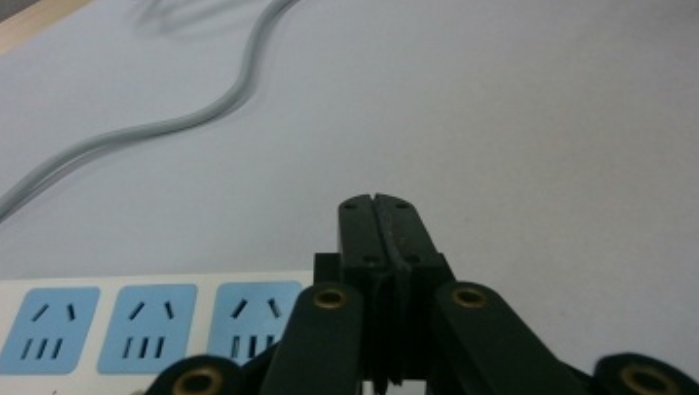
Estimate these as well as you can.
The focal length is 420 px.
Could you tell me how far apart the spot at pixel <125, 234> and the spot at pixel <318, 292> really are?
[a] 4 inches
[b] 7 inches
[b]
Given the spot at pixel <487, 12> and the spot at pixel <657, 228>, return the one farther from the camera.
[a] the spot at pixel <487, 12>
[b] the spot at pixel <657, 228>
[a]
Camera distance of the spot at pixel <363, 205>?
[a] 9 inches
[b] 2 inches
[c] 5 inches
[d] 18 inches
[c]
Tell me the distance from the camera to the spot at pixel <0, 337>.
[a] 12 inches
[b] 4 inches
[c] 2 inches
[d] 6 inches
[d]
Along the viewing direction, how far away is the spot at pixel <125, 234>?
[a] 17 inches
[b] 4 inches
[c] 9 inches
[c]
